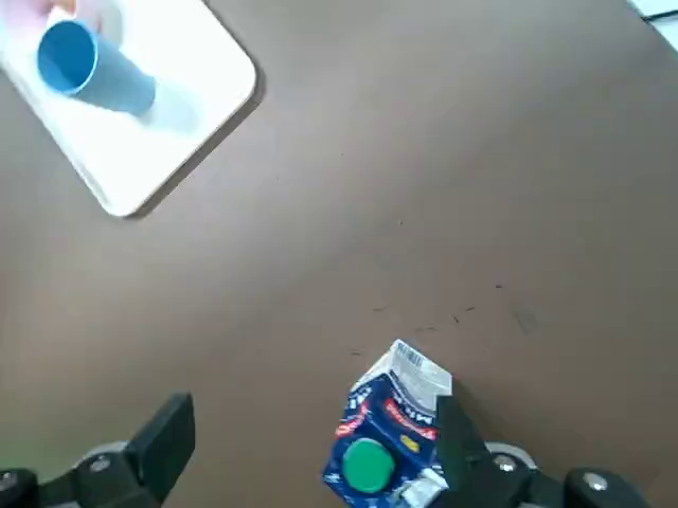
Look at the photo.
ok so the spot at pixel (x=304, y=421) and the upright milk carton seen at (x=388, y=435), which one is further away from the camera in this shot The spot at pixel (x=304, y=421).
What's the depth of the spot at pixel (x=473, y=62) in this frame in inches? 17.1 inches.
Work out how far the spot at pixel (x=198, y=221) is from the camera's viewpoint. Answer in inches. 20.0 inches.
